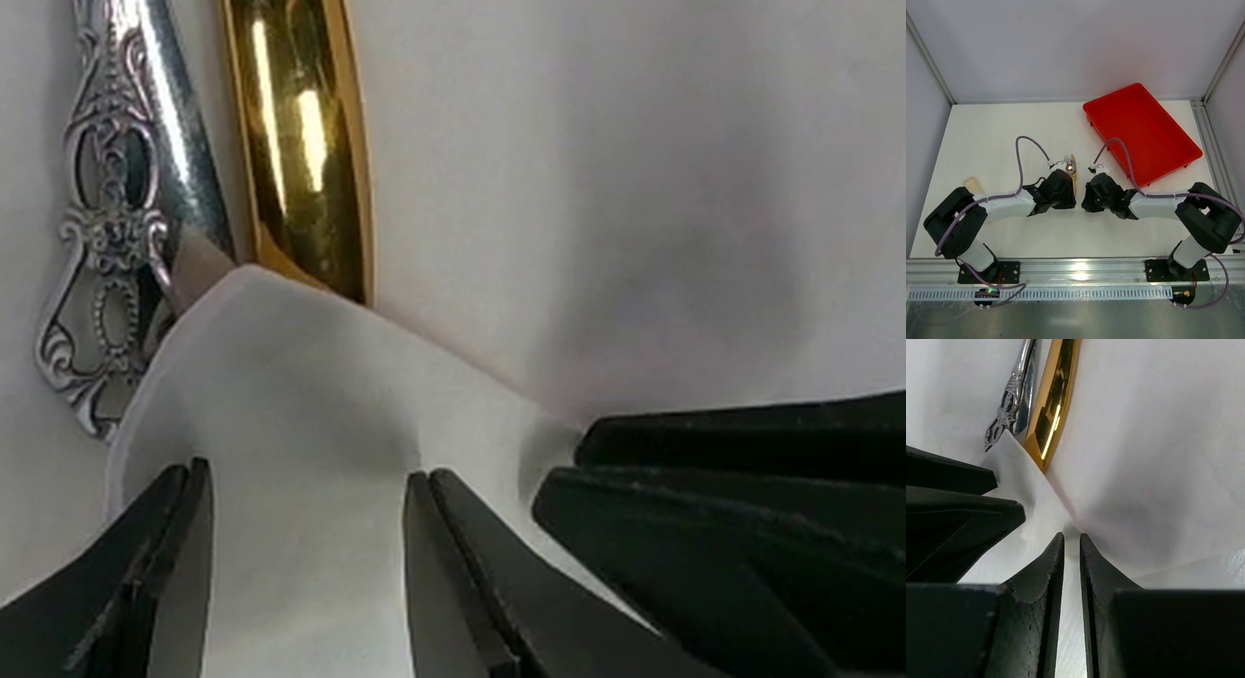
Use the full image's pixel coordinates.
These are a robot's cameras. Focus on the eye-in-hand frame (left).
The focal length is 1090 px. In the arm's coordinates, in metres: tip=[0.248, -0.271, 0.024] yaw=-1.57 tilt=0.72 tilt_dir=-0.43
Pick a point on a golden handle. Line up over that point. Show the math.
Golden handle: pixel (287, 64)
Where the gripper would land: (282, 485)
Offset right in the image ≈ 0.000 m
Offset up in the image ≈ 0.058 m
Image right, in the arm's axes = (cos(yaw), sin(yaw)) = (cos(-1.57), sin(-1.57)) = (0.001, -1.000)
Image up, in the arm's axes = (-sin(yaw), cos(yaw)) = (1.000, 0.001)
Move = offset right * image right + offset up * image up = 0.000 * (0.001, -1.000) + 0.058 * (1.000, 0.001) = (0.058, 0.000) m
Target = tip + move = (0.248, -0.271) + (0.058, 0.000) = (0.306, -0.271) m
Length of the move = sqrt(0.058^2 + 0.000^2) = 0.058 m
Lined up before moving (within 0.02 m)? 0.058 >= 0.02, so no
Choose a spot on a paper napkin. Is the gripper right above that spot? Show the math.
Paper napkin: pixel (306, 438)
Where the gripper would land: (282, 485)
Offset right in the image ≈ 0.004 m
Offset up in the image ≈ 0.006 m
Image right, in the arm's axes = (cos(yaw), sin(yaw)) = (cos(-1.57), sin(-1.57)) = (0.001, -1.000)
Image up, in the arm's axes = (-sin(yaw), cos(yaw)) = (1.000, 0.001)
Move = offset right * image right + offset up * image up = 0.004 * (0.001, -1.000) + 0.006 * (1.000, 0.001) = (0.006, -0.004) m
Target = tip + move = (0.248, -0.271) + (0.006, -0.004) = (0.254, -0.275) m
Length of the move = sqrt(0.006^2 + (-0.004)^2) = 0.007 m
Lined up (within 0.02 m)? 0.007 < 0.02, so yes
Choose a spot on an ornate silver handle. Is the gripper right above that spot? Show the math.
Ornate silver handle: pixel (107, 231)
Where the gripper would land: (282, 485)
Offset right in the image ≈ -0.024 m
Offset up in the image ≈ 0.037 m
Image right, in the arm's axes = (cos(yaw), sin(yaw)) = (cos(-1.57), sin(-1.57)) = (0.001, -1.000)
Image up, in the arm's axes = (-sin(yaw), cos(yaw)) = (1.000, 0.001)
Move = offset right * image right + offset up * image up = -0.024 * (0.001, -1.000) + 0.037 * (1.000, 0.001) = (0.037, 0.024) m
Target = tip + move = (0.248, -0.271) + (0.037, 0.024) = (0.285, -0.247) m
Length of the move = sqrt(0.037^2 + 0.024^2) = 0.044 m
Lined up (within 0.02 m)? 0.044 >= 0.02, so no
